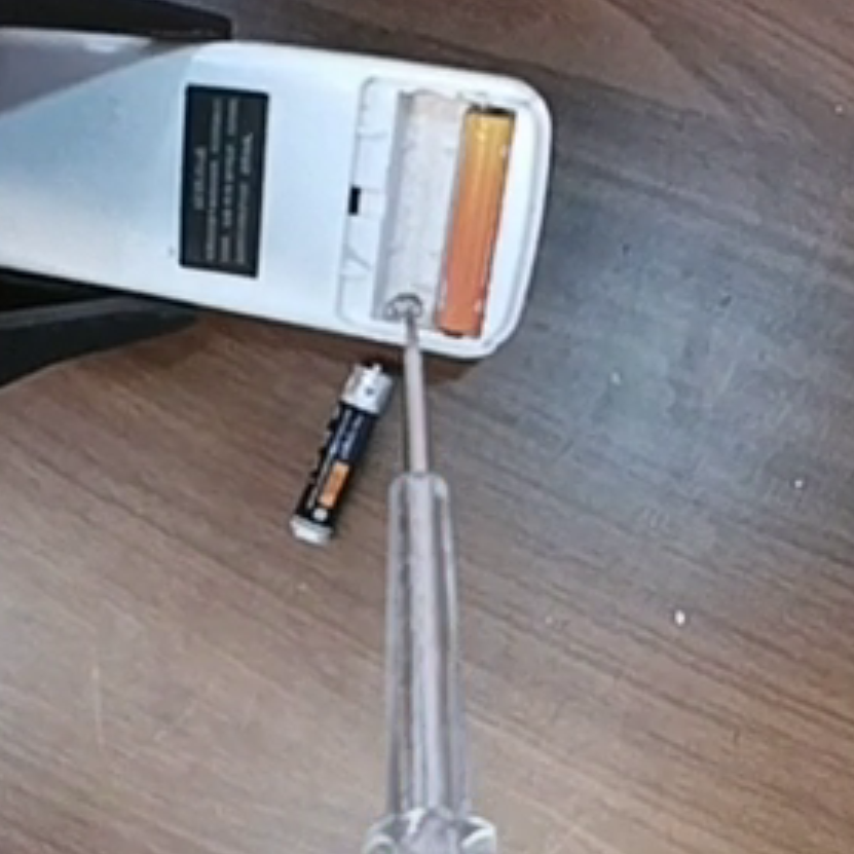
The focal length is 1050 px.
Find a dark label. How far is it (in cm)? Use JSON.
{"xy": [223, 118], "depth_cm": 18.9}
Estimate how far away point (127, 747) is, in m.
0.247
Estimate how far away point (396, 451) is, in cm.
24.4
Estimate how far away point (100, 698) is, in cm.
24.8
